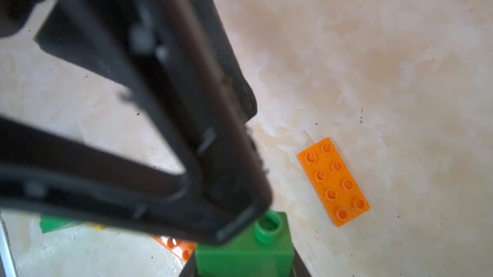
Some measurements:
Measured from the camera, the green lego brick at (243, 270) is 7cm away.
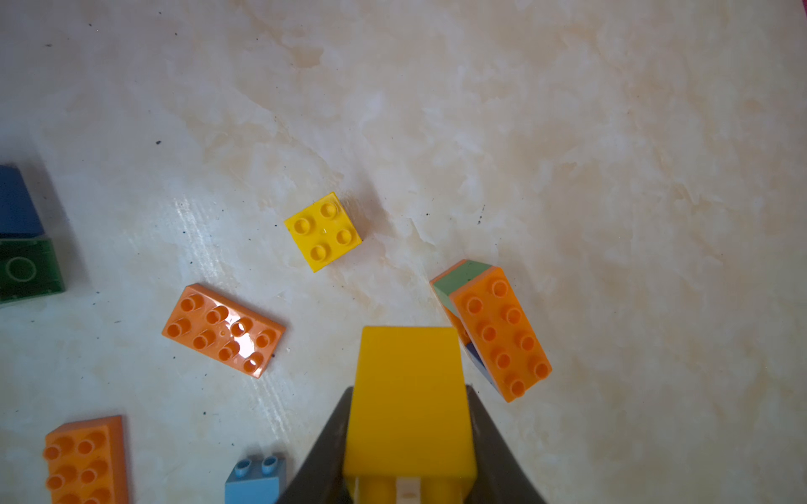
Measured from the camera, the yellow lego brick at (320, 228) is 16cm away.
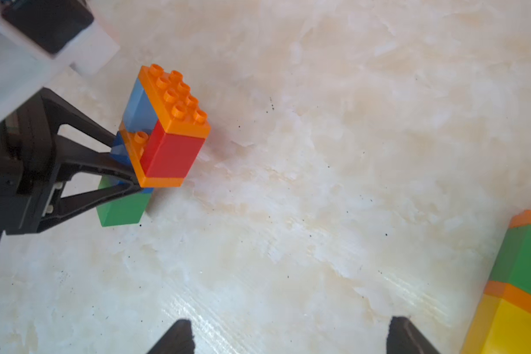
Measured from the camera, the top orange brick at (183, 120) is 20cm away.
